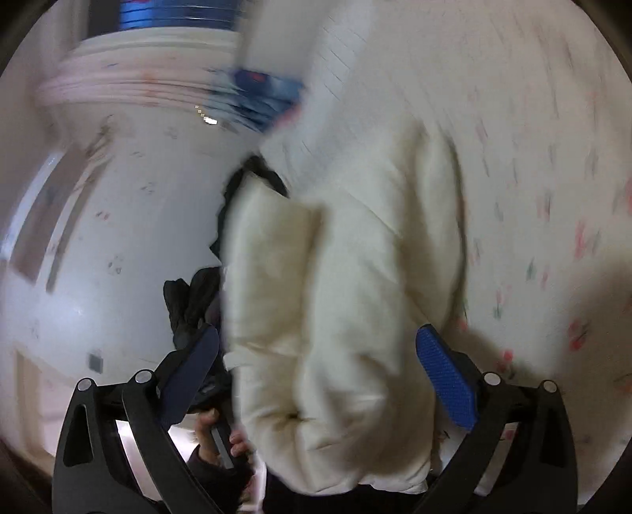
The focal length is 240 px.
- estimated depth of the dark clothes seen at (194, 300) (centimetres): 81
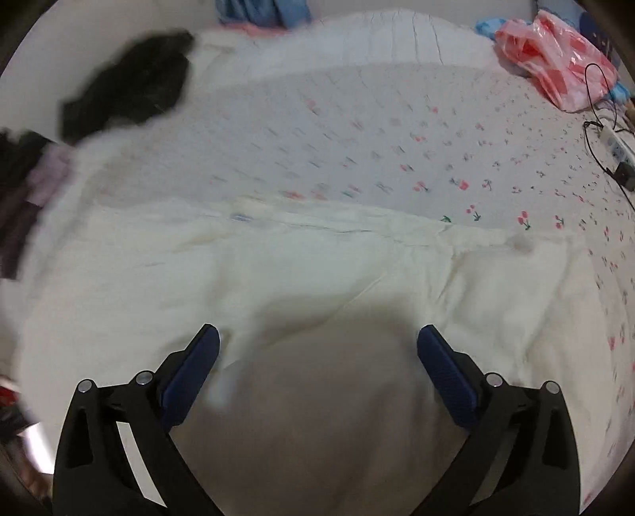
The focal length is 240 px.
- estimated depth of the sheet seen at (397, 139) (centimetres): 25
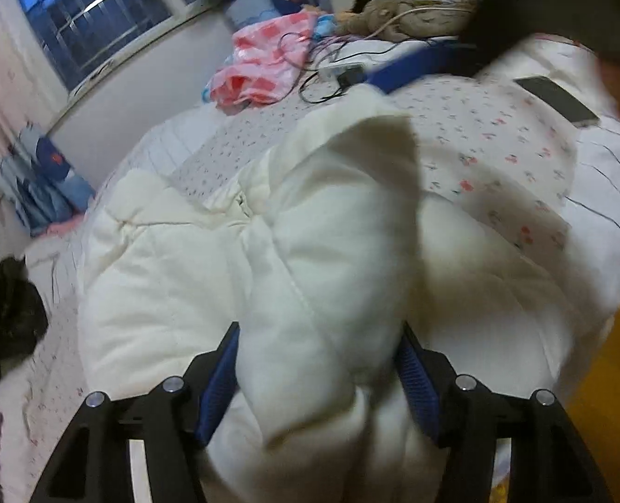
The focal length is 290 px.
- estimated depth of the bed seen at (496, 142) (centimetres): 27
